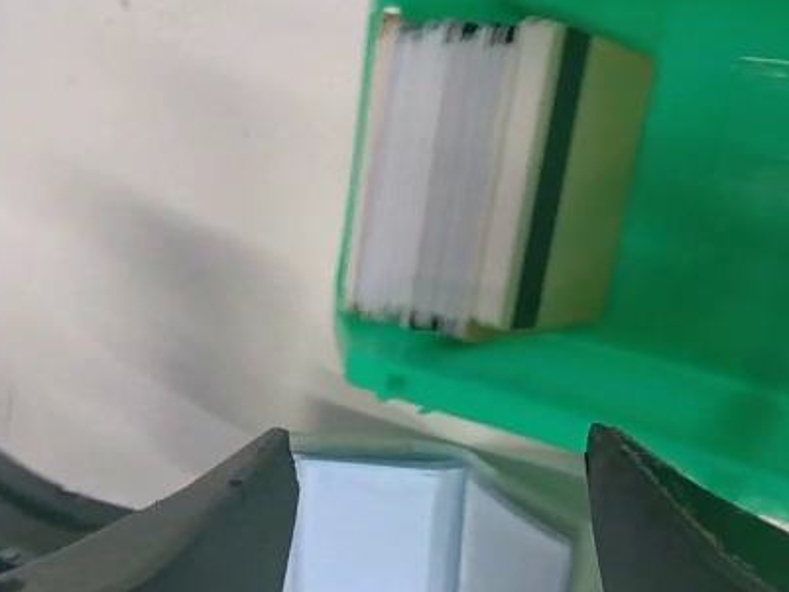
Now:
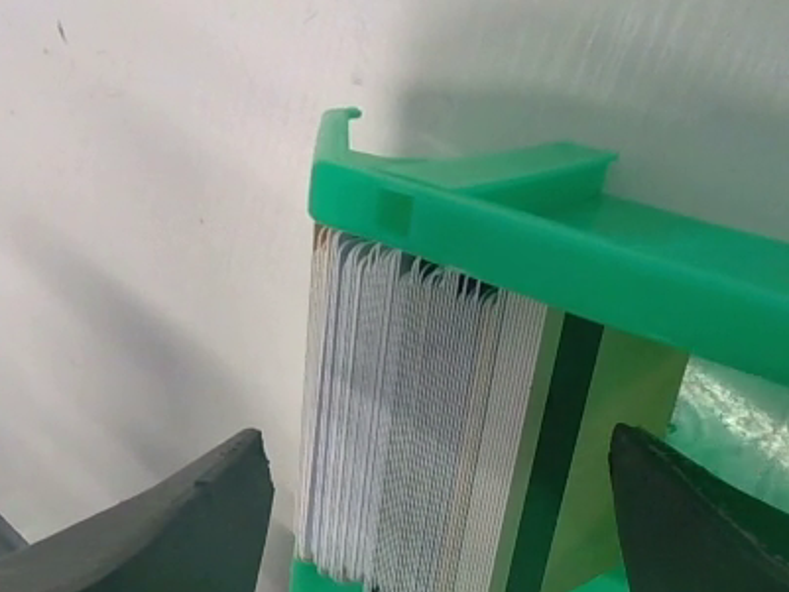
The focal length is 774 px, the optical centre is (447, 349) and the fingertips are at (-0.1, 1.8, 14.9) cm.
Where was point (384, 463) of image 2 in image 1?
[425, 199]
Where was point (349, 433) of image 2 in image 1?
[398, 180]
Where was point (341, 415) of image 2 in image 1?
[393, 166]
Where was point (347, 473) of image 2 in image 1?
[395, 212]
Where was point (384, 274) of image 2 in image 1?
[432, 45]
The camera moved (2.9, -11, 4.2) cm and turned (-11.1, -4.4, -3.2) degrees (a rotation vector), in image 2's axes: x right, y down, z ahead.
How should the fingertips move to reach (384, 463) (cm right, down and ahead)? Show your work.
Match in image 1: (425, 199)
Lens distortion: small
With the camera's turn undone = (425, 199) rotated by (11.1, 4.4, 3.2) degrees = (498, 36)
Parallax in y = 36 − 463 = -427 px
Pixels from centre = 36 − 349 = -313 px
Depth = (focal length × move down − pixels from centre × move ahead) / parallax = (774 × (-11) − (-313) × 4.2) / (-427) = (-8514 − (-1314.6)) / (-427) = -7199.4 / (-427) = 16.9 cm
Right of the camera = (x − centre x) × depth / focal length = (384 − 447) × 16.9 / 774 = -1.4 cm
Down from the camera = (y − centre y) × depth / focal length = (463 − 349) × 16.9 / 774 = 2.5 cm
From the fingertips = (right, down, depth) − fingertips = (-1.4, 2.5, 16.9) − (-0.1, 1.8, 14.9) = (-1.3, 0.7, 2.0) cm
Is that point where the fingertips would close? no
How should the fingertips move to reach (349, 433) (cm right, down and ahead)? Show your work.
Match in image 1: (398, 180)
Lens distortion: small
With the camera's turn undone = (398, 180) rotated by (11.1, 4.4, 3.2) degrees = (471, 13)
Parallax in y = 13 − 433 = -420 px
Pixels from centre = 13 − 349 = -336 px
Depth = (focal length × move down − pixels from centre × move ahead) / parallax = (774 × (-11) − (-336) × 4.2) / (-420) = (-8514 − (-1411.2)) / (-420) = -7102.8 / (-420) = 16.9 cm
Right of the camera = (x − centre x) × depth / focal length = (349 − 447) × 16.9 / 774 = -2.1 cm
Down from the camera = (y − centre y) × depth / focal length = (433 − 349) × 16.9 / 774 = 1.8 cm
From the fingertips = (right, down, depth) − fingertips = (-2.1, 1.8, 16.9) − (-0.1, 1.8, 14.9) = (-2.0, 0.0, 2.0) cm
Is that point where the fingertips would close? maybe
